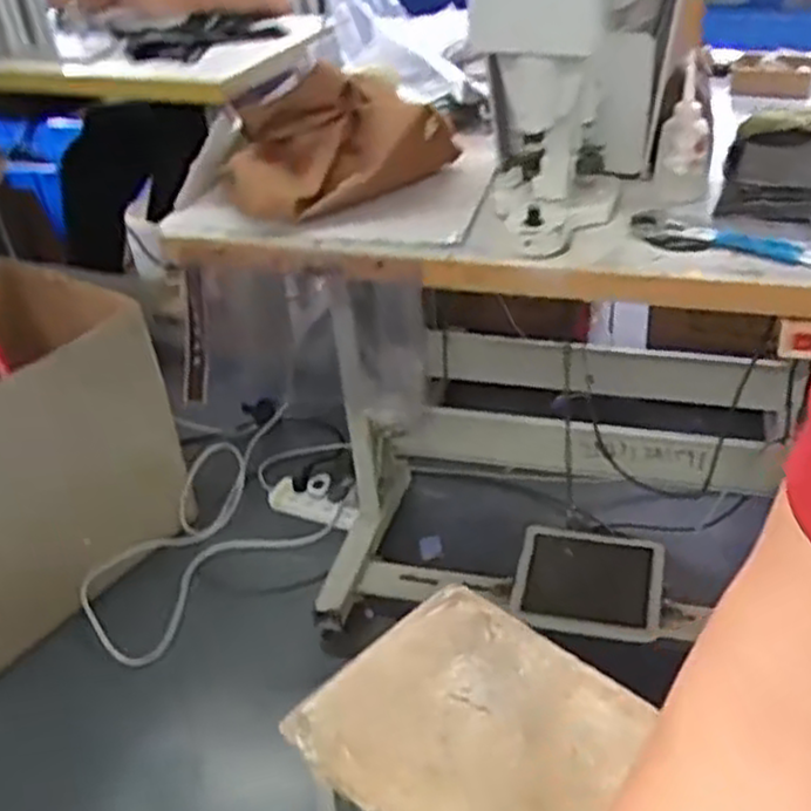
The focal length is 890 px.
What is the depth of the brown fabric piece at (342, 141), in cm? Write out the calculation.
Edge pixels: (229, 198), (443, 116)
True span: about 30.0 cm
Apparent span = sqrt((443 - 229)^2 + (198 - 116)^2) = 229 px
Distance from the camera = focal length * true span / apparent span = 890 * 30.0 / 229 = 116.6 cm
